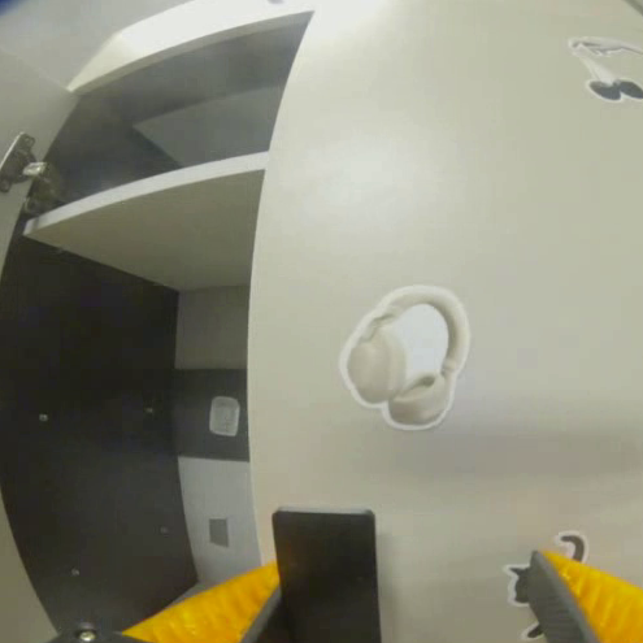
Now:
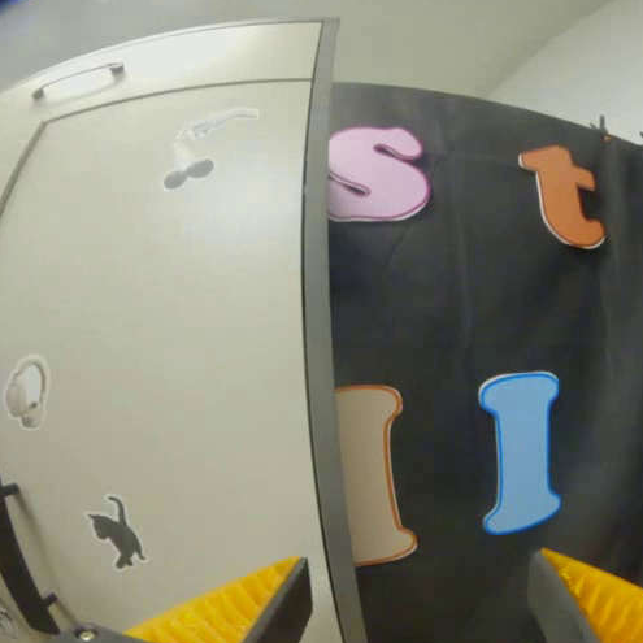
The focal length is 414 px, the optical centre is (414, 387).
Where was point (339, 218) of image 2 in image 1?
hidden
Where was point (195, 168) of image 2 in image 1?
[621, 86]
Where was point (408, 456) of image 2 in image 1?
out of view
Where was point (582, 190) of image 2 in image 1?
out of view
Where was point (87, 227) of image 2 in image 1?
[495, 114]
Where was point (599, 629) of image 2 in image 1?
on the gripper
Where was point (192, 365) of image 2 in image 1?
out of view
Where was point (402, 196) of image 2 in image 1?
out of view
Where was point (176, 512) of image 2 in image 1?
out of view
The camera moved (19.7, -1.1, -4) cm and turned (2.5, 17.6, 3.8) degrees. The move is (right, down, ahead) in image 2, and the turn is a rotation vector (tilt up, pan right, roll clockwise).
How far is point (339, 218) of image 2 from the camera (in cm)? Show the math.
Match in image 1: hidden, so can't triangulate
Estimated depth: about 57.0 cm
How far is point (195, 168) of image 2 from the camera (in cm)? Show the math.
Match in image 1: (621, 86)
Lens distortion: too large to triangulate
Estimated depth: about 21.7 cm
